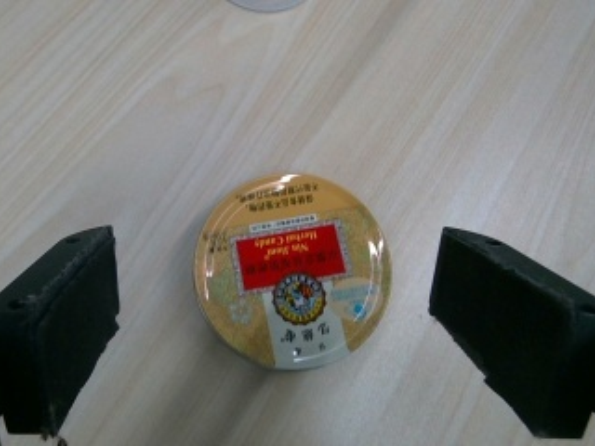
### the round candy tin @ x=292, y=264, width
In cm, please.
6.9 centimeters

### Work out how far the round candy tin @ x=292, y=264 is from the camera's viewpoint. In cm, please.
14.2 centimeters

